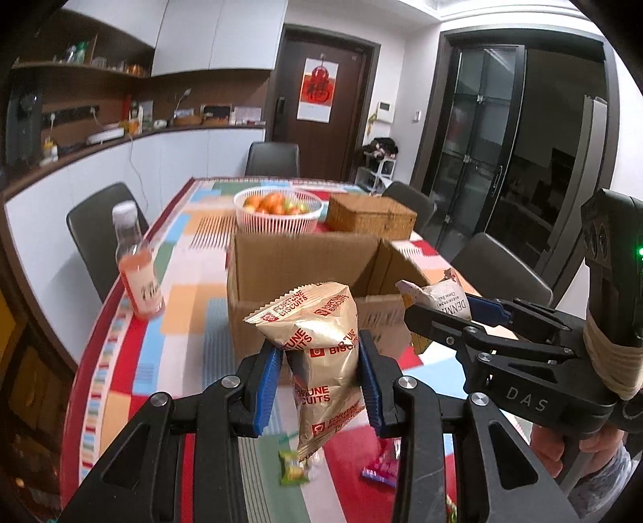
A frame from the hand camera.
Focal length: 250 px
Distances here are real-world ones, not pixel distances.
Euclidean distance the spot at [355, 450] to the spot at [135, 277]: 1.3 ft
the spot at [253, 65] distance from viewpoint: 4.4 ft
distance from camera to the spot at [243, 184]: 3.4 ft
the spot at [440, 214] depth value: 6.0 ft
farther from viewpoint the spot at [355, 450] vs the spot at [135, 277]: The spot at [135, 277]
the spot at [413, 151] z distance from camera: 6.2 ft
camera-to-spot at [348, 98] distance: 6.8 ft
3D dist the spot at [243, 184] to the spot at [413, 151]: 5.3 ft
